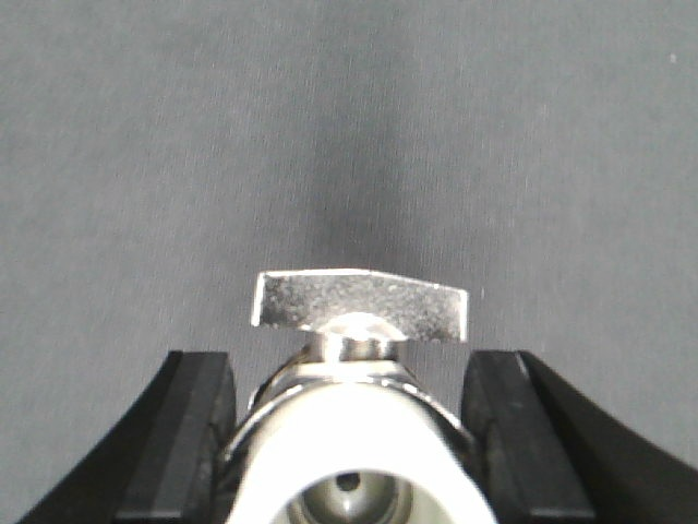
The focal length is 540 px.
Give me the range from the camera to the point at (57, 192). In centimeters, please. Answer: It's 33.2 centimeters away.
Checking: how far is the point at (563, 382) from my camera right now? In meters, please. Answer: Around 0.099 meters.
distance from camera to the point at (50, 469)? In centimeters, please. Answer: Maybe 30.2 centimeters.
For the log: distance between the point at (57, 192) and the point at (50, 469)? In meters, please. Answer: Close to 0.160 meters.
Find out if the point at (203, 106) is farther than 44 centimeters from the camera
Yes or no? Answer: no
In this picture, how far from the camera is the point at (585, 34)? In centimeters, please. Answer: Somewhere near 37.8 centimeters.
